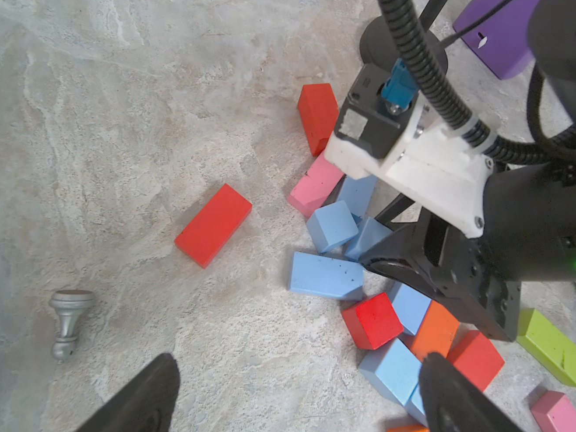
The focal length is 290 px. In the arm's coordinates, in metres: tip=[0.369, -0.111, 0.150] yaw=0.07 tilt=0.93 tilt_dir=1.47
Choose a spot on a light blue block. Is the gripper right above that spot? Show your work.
Light blue block: at (320, 275)
Going straight down, the gripper lands at: (260, 353)
Offset right in the image ~ 0.042 m
Offset up in the image ~ 0.050 m
Image right, in the arm's axes = (cos(yaw), sin(yaw)) = (cos(0.07), sin(0.07)) = (0.998, 0.070)
Image up, in the arm's axes = (-sin(yaw), cos(yaw)) = (-0.070, 0.998)
Move = offset right * image right + offset up * image up = 0.042 * (0.998, 0.070) + 0.050 * (-0.070, 0.998) = (0.038, 0.053) m
Target = tip + move = (0.369, -0.111) + (0.038, 0.053) = (0.407, -0.058) m
Distance to move = sqrt(0.038**2 + 0.053**2) = 0.065 m
Lined up (within 0.02 m)? 0.065 >= 0.02, so no
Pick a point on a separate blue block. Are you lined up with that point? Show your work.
Separate blue block: at (331, 228)
Going straight down, the gripper lands at: (260, 353)
Offset right in the image ~ 0.048 m
Offset up in the image ~ 0.082 m
Image right, in the arm's axes = (cos(yaw), sin(yaw)) = (cos(0.07), sin(0.07)) = (0.998, 0.070)
Image up, in the arm's axes = (-sin(yaw), cos(yaw)) = (-0.070, 0.998)
Move = offset right * image right + offset up * image up = 0.048 * (0.998, 0.070) + 0.082 * (-0.070, 0.998) = (0.042, 0.085) m
Target = tip + move = (0.369, -0.111) + (0.042, 0.085) = (0.411, -0.026) m
Distance to move = sqrt(0.042**2 + 0.085**2) = 0.095 m
Lined up (within 0.02 m)? 0.095 >= 0.02, so no
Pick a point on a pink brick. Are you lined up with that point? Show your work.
Pink brick: at (562, 426)
Going straight down, the gripper lands at: (260, 353)
Offset right in the image ~ 0.239 m
Offset up in the image ~ -0.050 m
Image right, in the arm's axes = (cos(yaw), sin(yaw)) = (cos(0.07), sin(0.07)) = (0.998, 0.070)
Image up, in the arm's axes = (-sin(yaw), cos(yaw)) = (-0.070, 0.998)
Move = offset right * image right + offset up * image up = 0.239 * (0.998, 0.070) + (-0.050) * (-0.070, 0.998) = (0.242, -0.033) m
Target = tip + move = (0.369, -0.111) + (0.242, -0.033) = (0.611, -0.144) m
Distance to move = sqrt(0.242**2 + (-0.033)**2) = 0.244 m
Lined up (within 0.02 m)? 0.244 >= 0.02, so no
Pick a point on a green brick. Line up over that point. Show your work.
Green brick: at (542, 339)
Going straight down, the gripper lands at: (260, 353)
Offset right in the image ~ 0.240 m
Offset up in the image ~ 0.008 m
Image right, in the arm's axes = (cos(yaw), sin(yaw)) = (cos(0.07), sin(0.07)) = (0.998, 0.070)
Image up, in the arm's axes = (-sin(yaw), cos(yaw)) = (-0.070, 0.998)
Move = offset right * image right + offset up * image up = 0.240 * (0.998, 0.070) + 0.008 * (-0.070, 0.998) = (0.239, 0.025) m
Target = tip + move = (0.369, -0.111) + (0.239, 0.025) = (0.608, -0.086) m
Distance to move = sqrt(0.239**2 + 0.025**2) = 0.240 m
Lined up before moving (within 0.02 m)? 0.240 >= 0.02, so no
